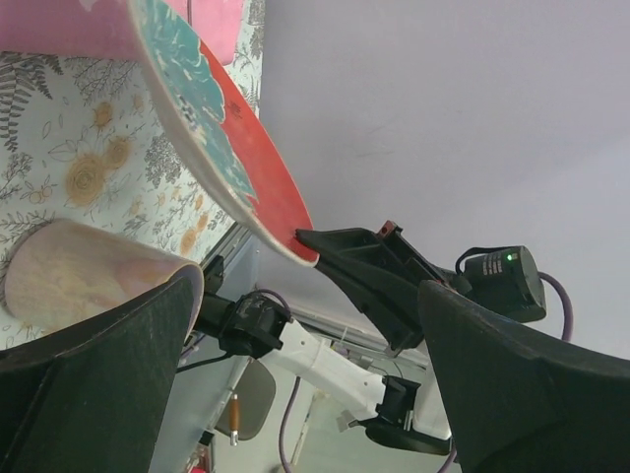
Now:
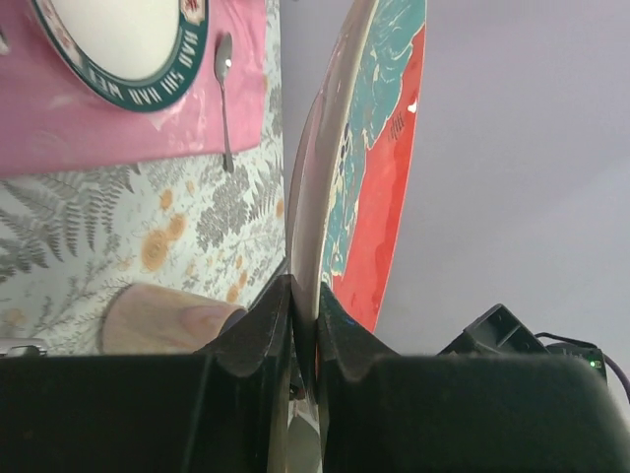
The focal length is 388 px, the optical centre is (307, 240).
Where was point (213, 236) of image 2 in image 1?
[167, 168]
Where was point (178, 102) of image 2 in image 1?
out of view
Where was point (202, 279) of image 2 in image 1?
[151, 219]
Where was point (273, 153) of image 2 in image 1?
[249, 77]
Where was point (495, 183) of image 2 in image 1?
[495, 143]
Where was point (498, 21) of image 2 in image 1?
out of view
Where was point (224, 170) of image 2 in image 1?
hidden
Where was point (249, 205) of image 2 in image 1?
hidden
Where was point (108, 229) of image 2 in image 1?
[11, 144]
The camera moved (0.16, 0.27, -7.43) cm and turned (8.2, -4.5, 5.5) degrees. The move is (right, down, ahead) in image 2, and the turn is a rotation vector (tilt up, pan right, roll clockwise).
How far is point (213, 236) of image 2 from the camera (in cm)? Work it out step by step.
Match in image 1: (167, 168)
Lens distortion: small
With the camera's turn undone = (167, 168) rotated by (-8.2, 4.5, -5.5) degrees = (199, 237)
Parallax in x = 199 - 213 = -14 px
Pixels from centre = 199 - 307 = -108 px
Depth = (focal length × move right - pixels from centre × move ahead) / parallax = (388 × 0.16 - (-108) × (-7.43)) / (-14) = (62.08 - 802.44) / (-14) = -740.36 / (-14) = 52.9 cm
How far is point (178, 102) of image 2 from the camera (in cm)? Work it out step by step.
Match in image 1: out of view, so can't triangulate
Estimated depth ≈ 38.2 cm
